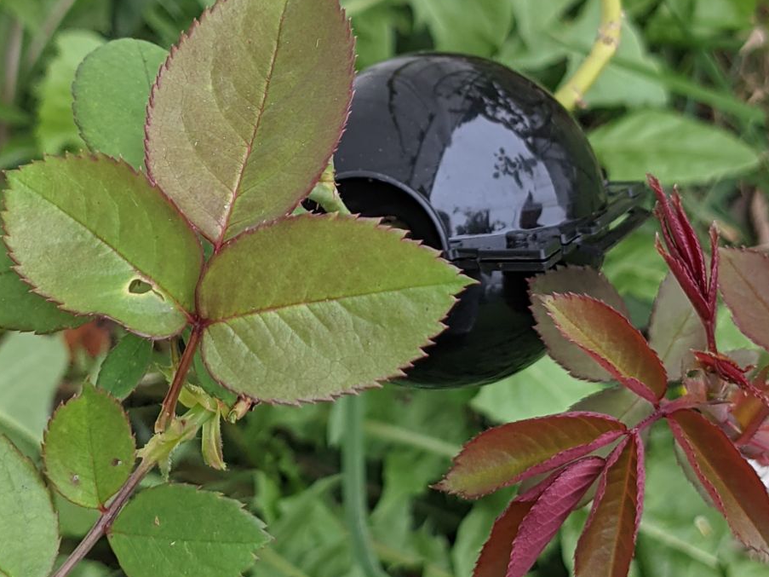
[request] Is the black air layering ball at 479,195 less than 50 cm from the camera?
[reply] yes
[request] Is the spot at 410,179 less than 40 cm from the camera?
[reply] yes
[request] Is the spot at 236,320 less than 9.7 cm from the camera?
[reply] no
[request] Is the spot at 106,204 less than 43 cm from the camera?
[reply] yes
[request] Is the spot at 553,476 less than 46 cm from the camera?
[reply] yes
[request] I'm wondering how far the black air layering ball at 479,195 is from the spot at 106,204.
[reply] 9.9 cm
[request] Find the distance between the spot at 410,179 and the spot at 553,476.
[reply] 7.8 cm
